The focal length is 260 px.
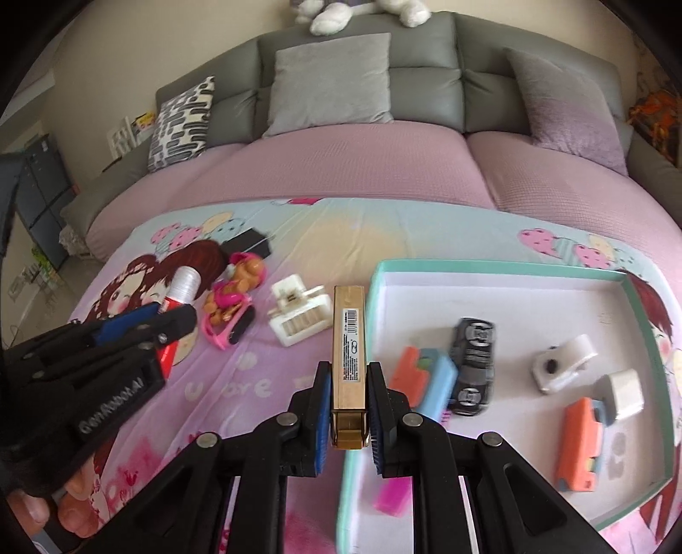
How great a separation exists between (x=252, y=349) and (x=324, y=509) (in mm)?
147

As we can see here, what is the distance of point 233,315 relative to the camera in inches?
9.04

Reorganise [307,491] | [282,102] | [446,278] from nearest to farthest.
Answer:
[307,491] → [446,278] → [282,102]

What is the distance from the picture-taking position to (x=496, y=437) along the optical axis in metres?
0.06

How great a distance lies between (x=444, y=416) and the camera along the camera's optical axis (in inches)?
6.26

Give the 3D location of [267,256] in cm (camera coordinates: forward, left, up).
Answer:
(29.6, 9.1, 5.2)

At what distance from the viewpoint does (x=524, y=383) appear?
0.521ft

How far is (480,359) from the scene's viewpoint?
152 millimetres

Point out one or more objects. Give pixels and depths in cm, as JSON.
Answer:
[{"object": "white ribbed clip", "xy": [299, 315], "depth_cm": 20.7}, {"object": "black toy car", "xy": [473, 362], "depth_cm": 15.3}, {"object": "orange-and-blue block", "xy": [426, 375], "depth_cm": 15.3}, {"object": "shallow teal-rimmed cardboard tray", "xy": [490, 269], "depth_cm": 20.5}, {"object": "slim rectangular gold box", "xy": [348, 354], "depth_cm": 11.3}]

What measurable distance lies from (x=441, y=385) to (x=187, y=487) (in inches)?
5.59

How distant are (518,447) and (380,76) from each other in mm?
889

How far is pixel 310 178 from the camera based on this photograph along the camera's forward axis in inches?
17.17

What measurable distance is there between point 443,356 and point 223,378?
0.18m

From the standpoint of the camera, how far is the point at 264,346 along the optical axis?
0.729ft

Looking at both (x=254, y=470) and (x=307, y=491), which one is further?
(x=307, y=491)

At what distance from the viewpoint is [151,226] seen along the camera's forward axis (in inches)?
17.00

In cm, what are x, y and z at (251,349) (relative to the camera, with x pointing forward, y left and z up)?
(22.1, 8.4, -4.4)

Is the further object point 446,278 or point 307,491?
point 446,278
